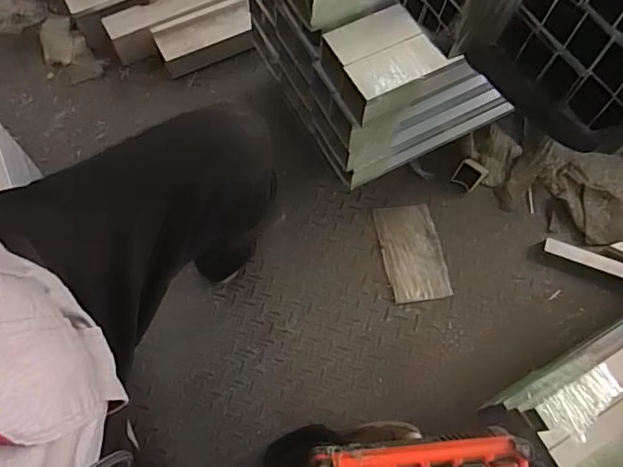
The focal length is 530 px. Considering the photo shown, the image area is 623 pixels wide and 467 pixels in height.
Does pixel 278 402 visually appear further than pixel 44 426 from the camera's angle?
Yes

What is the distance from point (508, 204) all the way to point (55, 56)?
1.041 meters

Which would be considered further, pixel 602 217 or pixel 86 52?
pixel 86 52

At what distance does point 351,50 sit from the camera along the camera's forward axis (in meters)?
0.800

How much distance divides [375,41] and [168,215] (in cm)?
45.0

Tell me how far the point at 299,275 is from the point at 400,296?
7.79 inches

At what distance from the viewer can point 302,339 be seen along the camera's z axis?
98.3 centimetres

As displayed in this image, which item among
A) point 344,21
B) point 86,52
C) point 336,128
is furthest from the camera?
point 86,52

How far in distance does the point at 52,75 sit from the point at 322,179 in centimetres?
65.9

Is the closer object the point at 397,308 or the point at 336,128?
the point at 336,128

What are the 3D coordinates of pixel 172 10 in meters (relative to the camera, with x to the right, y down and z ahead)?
(-0.307, -0.492, 1.175)

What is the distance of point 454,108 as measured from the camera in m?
0.942

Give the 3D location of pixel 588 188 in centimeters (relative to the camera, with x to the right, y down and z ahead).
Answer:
(56.9, -9.3, 109.5)

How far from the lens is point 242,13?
1161 millimetres

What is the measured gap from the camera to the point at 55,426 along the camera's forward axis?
257mm

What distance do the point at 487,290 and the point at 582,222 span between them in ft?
0.819

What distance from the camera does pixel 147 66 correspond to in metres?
1.172

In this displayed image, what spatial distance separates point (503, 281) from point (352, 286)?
29.2 cm

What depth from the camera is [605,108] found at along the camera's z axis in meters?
0.422

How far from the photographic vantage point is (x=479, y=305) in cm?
100.9

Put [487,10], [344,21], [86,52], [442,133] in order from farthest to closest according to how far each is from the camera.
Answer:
1. [86,52]
2. [442,133]
3. [344,21]
4. [487,10]

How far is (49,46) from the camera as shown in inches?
47.77

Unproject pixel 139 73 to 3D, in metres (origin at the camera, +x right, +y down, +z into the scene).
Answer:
(-0.378, -0.352, 1.171)
